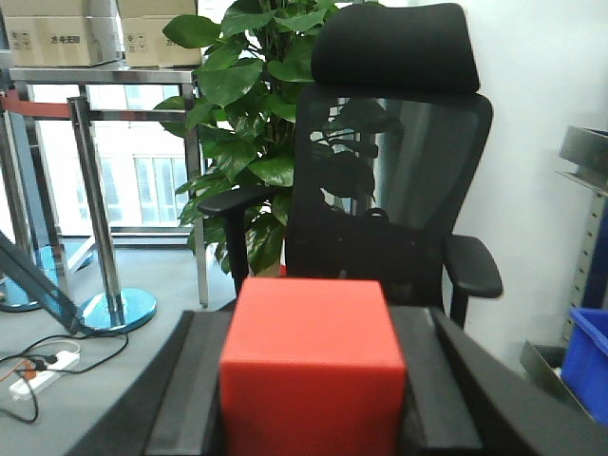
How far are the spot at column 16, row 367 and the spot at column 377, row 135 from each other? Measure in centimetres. Looks like 136.2 centimetres.
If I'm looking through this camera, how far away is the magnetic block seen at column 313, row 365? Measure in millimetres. Close to 74 millimetres.
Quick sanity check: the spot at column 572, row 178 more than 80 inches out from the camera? No.
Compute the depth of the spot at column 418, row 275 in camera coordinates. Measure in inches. Close to 44.7 inches.
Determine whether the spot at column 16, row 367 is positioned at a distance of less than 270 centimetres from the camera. Yes.
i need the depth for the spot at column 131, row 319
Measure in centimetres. Maybe 179.7 centimetres.
